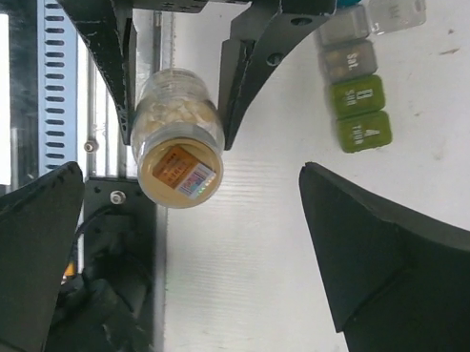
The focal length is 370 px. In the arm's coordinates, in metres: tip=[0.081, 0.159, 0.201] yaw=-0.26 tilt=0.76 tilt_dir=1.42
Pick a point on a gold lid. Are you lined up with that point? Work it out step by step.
Gold lid: at (180, 160)
Where the gripper would land if it went straight down: (197, 159)
Error right in the picture ~ -0.007 m
Error up in the picture ~ -0.001 m
Picture right, in the arm's axes = (cos(yaw), sin(yaw)) = (cos(-0.26), sin(-0.26)) = (0.966, -0.257)
Picture up, in the arm's axes = (-sin(yaw), cos(yaw)) = (0.257, 0.966)
Move = error right * picture right + error up * picture up = -0.007 * (0.966, -0.257) + (-0.001) * (0.257, 0.966) = (-0.007, 0.001) m
Target = tip + move = (0.081, 0.159) + (-0.007, 0.001) = (0.074, 0.160) m
Length of the move = sqrt((-0.007)**2 + 0.001**2) = 0.007 m
Lined up (within 0.02 m)? 0.007 < 0.02, so yes
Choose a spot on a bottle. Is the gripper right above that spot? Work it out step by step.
Bottle: at (178, 133)
Where the gripper would land if it went straight down: (197, 159)
Error right in the picture ~ -0.008 m
Error up in the picture ~ 0.012 m
Picture right, in the arm's axes = (cos(yaw), sin(yaw)) = (cos(-0.26), sin(-0.26)) = (0.966, -0.257)
Picture up, in the arm's axes = (-sin(yaw), cos(yaw)) = (0.257, 0.966)
Move = error right * picture right + error up * picture up = -0.008 * (0.966, -0.257) + 0.012 * (0.257, 0.966) = (-0.005, 0.014) m
Target = tip + move = (0.081, 0.159) + (-0.005, 0.014) = (0.076, 0.173) m
Length of the move = sqrt((-0.005)**2 + 0.014**2) = 0.015 m
Lined up (within 0.02 m)? 0.015 < 0.02, so yes
